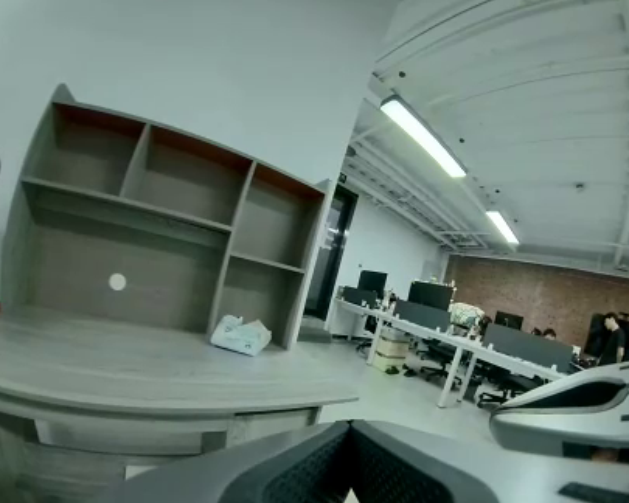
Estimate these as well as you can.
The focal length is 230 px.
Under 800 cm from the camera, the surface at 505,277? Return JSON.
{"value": true}

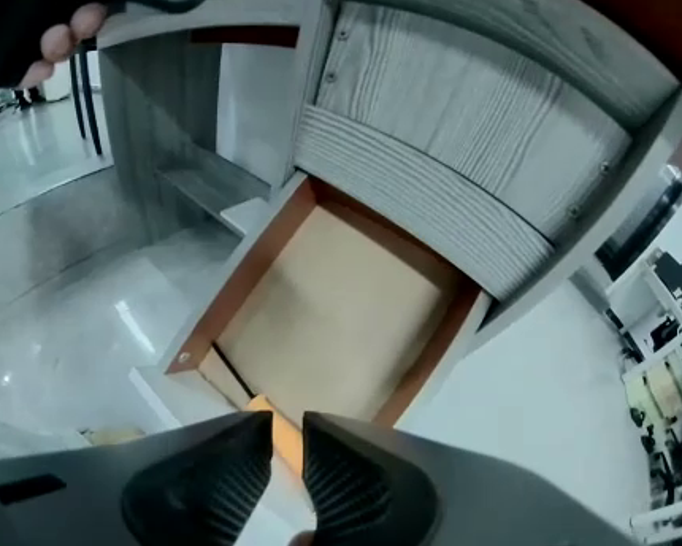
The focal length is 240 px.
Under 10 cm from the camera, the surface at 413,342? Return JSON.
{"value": false}

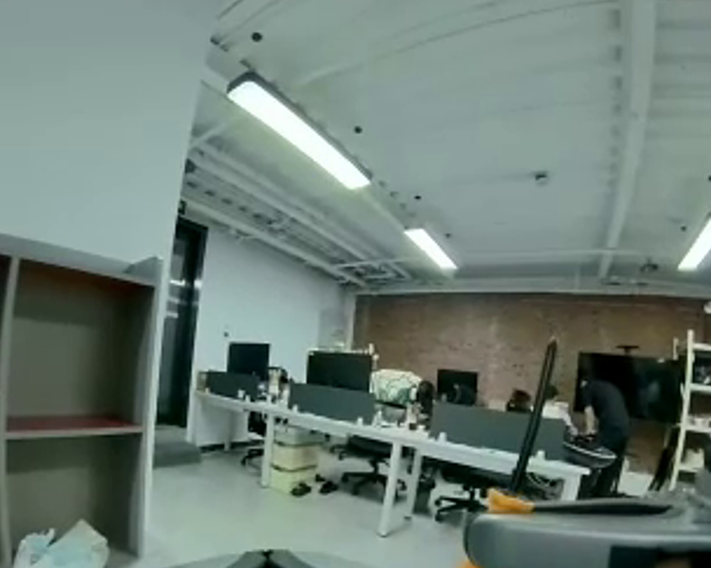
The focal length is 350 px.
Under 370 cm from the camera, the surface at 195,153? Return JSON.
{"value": true}

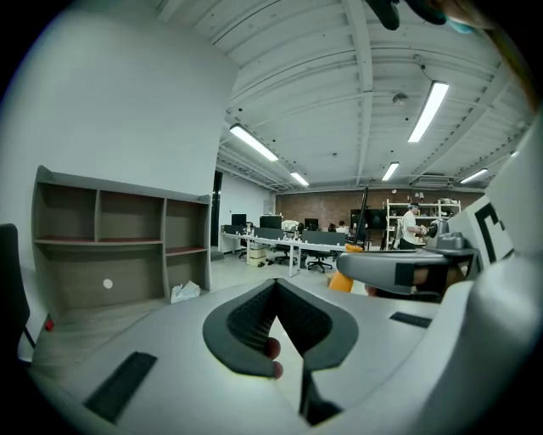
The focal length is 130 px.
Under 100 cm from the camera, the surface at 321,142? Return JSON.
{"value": false}

